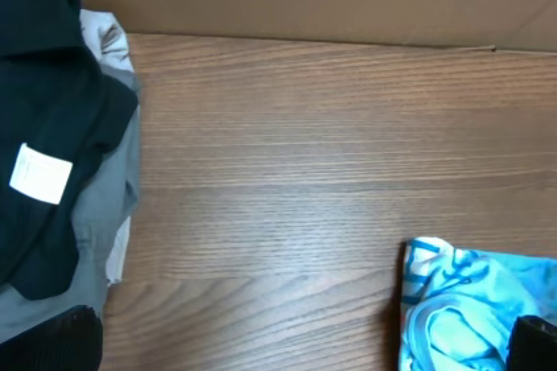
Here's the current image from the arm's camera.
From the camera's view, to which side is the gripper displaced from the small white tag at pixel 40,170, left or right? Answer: right
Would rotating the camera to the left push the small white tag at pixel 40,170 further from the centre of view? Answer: no
